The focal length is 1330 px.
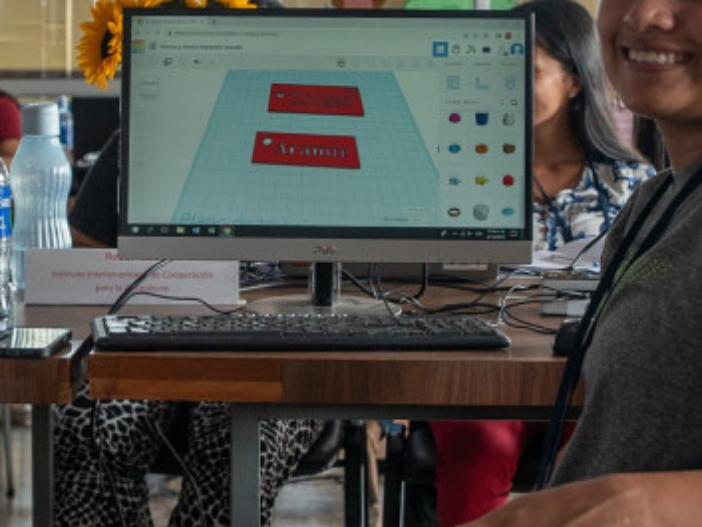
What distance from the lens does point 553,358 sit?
59.1 inches

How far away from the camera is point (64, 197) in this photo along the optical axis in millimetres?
3017

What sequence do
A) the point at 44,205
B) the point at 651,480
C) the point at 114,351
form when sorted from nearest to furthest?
the point at 651,480 → the point at 114,351 → the point at 44,205

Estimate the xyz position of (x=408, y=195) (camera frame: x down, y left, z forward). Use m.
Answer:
(-0.09, -0.08, 1.87)

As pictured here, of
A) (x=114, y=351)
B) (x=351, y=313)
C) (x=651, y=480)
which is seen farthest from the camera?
(x=351, y=313)

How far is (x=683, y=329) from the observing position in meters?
1.08

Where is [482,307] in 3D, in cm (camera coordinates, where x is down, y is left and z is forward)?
(6, -19, 192)

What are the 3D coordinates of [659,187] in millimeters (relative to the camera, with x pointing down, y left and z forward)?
(-78, -314, 1393)

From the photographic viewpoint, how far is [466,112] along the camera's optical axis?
74.0 inches

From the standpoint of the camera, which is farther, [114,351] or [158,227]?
[158,227]

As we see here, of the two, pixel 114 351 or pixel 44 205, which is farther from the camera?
pixel 44 205

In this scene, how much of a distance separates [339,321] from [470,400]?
23 centimetres

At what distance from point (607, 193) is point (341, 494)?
4.79 ft

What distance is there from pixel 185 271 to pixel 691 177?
86 cm

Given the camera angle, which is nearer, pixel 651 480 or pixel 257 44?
pixel 651 480

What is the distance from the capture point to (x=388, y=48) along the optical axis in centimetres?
186

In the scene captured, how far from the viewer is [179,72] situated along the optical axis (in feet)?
6.05

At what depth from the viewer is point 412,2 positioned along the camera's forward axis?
8062 millimetres

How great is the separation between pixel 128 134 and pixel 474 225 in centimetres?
50

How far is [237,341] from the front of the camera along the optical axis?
1511 mm

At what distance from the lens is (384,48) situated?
186 cm

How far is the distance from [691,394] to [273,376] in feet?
1.71

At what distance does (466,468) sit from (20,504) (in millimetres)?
1821
